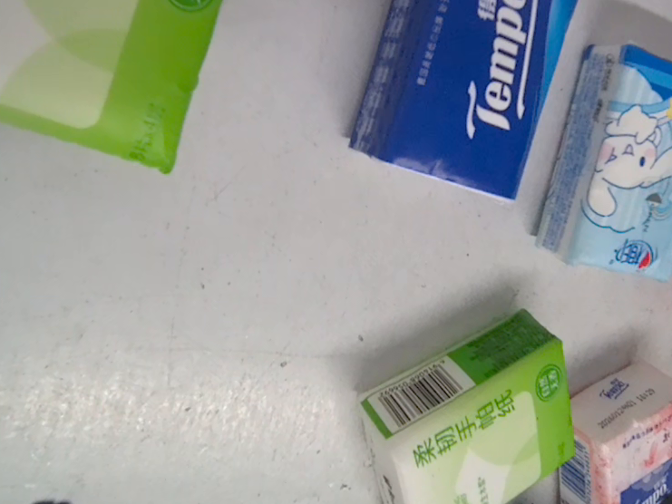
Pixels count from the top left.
1. From the camera, how far is the spot at (435, 56)? (in millimetres)
161
2. what is distance between the spot at (491, 480) and the spot at (163, 439)
(in millimetres)
111
3. Can you estimate how far the spot at (219, 372) is from the spot at (449, 334)? (in millimetres)
86
4. Estimate how far from the lens the spot at (219, 372) is. (in millimetres)
196
5. quick check: the spot at (163, 439) or the spot at (449, 334) closer to cam?
spot at (163, 439)
6. I'd like to know the distance between the spot at (435, 56) and the spot at (150, 334). (in millimetres)
110
7. what depth is the spot at (491, 480) at
(in millimetres)
221
8. Which is closer to the camera if you compare the spot at (150, 334) and the spot at (647, 6)?
spot at (150, 334)
